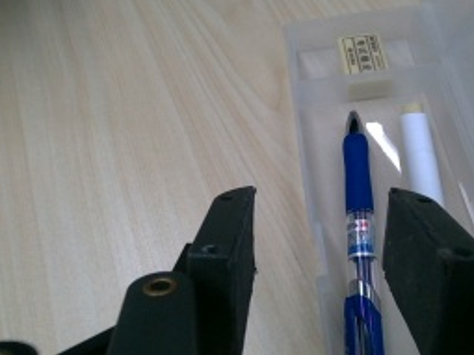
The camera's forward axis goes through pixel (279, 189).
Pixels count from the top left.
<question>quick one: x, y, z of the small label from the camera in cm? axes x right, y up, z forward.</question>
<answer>(4.2, 6.9, 20.7)</answer>
